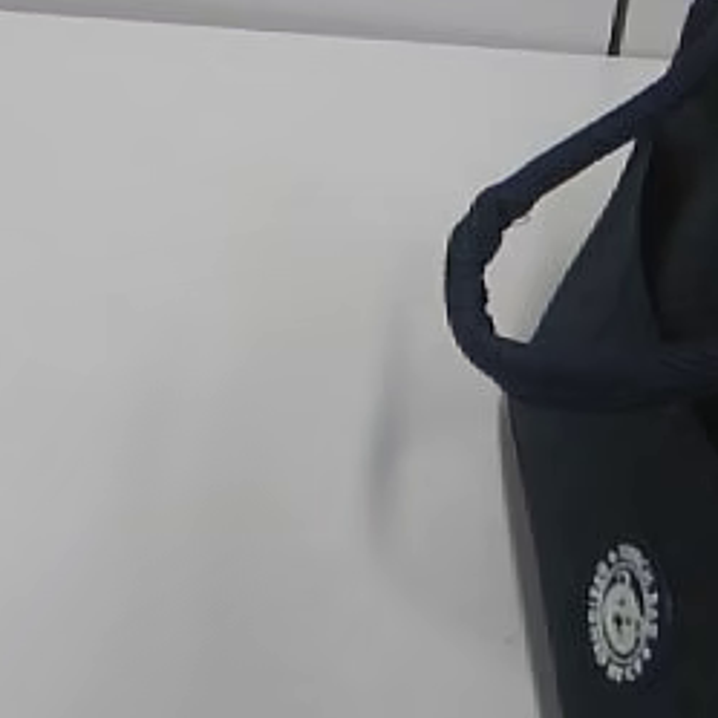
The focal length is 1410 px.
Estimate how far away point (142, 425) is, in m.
0.502
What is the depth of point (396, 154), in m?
0.632
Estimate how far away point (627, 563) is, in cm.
37.0
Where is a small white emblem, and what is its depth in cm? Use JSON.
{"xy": [621, 604], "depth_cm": 37.0}
